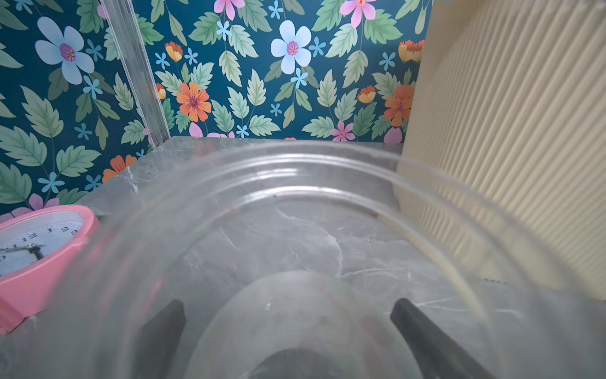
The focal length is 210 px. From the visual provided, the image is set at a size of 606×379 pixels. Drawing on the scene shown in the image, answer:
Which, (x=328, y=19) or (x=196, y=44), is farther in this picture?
(x=196, y=44)

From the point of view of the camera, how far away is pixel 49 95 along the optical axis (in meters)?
0.33

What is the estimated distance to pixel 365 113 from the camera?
0.49 m

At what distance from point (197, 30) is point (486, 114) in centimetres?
52.7

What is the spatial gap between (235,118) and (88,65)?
0.906 ft

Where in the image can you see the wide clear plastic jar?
(295,171)

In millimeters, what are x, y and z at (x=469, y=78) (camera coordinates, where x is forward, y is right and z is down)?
(166, 140, -83)

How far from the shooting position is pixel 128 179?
375mm

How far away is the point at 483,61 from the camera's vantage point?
0.503ft

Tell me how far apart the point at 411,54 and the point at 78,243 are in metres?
0.58

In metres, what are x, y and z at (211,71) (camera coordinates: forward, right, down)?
(0.487, -0.187, -0.257)

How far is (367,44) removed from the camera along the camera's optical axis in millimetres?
430

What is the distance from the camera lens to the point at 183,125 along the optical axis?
0.56 metres

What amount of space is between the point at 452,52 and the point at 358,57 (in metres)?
0.30

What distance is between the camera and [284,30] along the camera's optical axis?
17.14 inches

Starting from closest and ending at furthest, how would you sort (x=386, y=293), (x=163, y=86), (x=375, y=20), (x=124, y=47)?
(x=386, y=293), (x=375, y=20), (x=124, y=47), (x=163, y=86)

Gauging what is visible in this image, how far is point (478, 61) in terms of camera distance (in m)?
0.16

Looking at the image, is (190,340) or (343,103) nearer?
(190,340)
